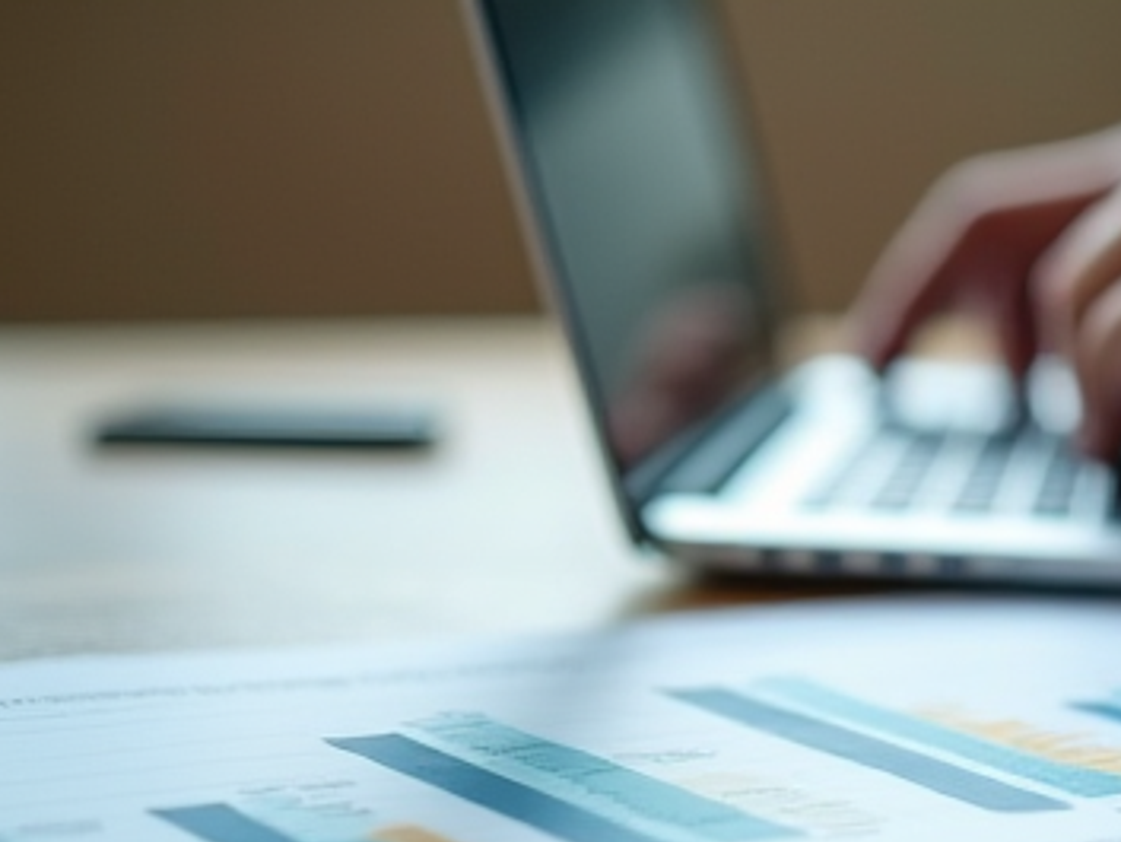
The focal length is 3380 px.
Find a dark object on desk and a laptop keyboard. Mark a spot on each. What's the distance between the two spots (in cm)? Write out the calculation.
Dark object on desk: at (274, 427), depth ≈ 105.9 cm
Laptop keyboard: at (970, 478), depth ≈ 91.2 cm
Offset across the image ≈ 22.3 cm
Depth offset = 105.9 - 91.2 = 14.7 cm
Total distance = √(offset across the image² + depth offset²) = √(22.3² + 14.7²) = 26.7 cm
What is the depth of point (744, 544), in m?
0.811
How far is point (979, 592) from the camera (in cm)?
81.3
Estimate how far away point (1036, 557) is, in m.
0.808
